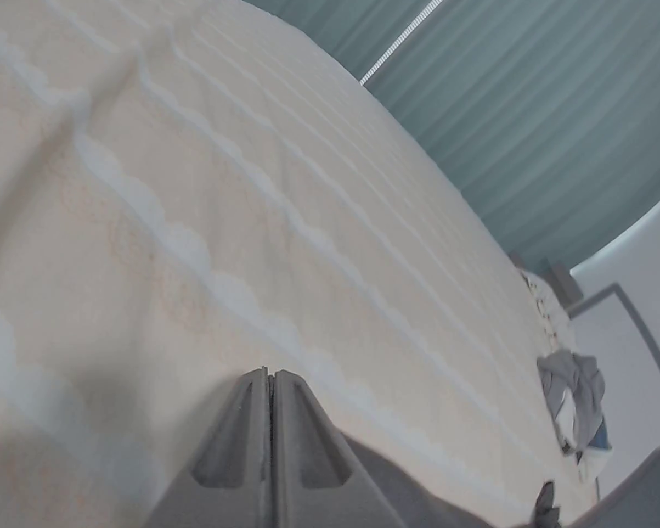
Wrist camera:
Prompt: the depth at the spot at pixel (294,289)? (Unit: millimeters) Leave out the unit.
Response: 147

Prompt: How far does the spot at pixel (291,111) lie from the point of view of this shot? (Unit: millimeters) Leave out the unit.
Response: 277

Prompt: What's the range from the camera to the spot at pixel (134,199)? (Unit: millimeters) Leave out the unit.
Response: 98

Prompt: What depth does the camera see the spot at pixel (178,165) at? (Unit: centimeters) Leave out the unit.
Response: 12.5

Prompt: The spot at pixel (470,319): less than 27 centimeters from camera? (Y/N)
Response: N

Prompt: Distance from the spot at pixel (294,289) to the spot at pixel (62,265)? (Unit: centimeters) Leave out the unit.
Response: 10.5

